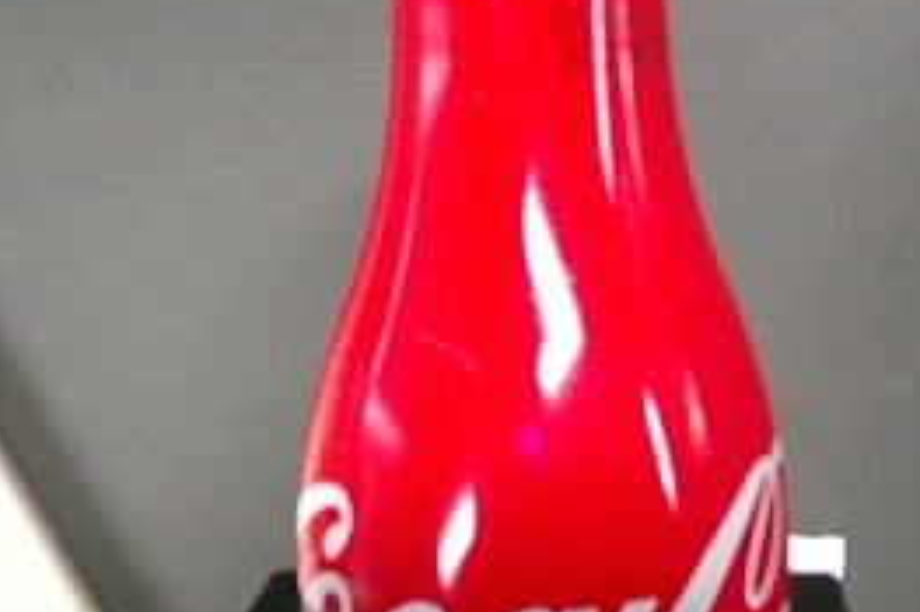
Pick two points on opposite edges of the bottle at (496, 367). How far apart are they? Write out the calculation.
True size ≈ 4.0 cm
Edges: (327, 367), (757, 367)
Size in pixels = 757 - 327 = 430 px
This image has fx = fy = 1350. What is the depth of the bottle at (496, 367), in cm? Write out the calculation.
Distance = focal length * true size / size in pixels = 1350 * 4.0 / 430 = 12.6 cm
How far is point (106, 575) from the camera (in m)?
0.289
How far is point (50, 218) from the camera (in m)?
0.284
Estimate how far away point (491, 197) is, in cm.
11.9
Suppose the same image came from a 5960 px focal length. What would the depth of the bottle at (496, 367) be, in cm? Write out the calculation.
Distance = focal length * true size / size in pixels = 5960 * 4.0 / 430 = 55.4 cm
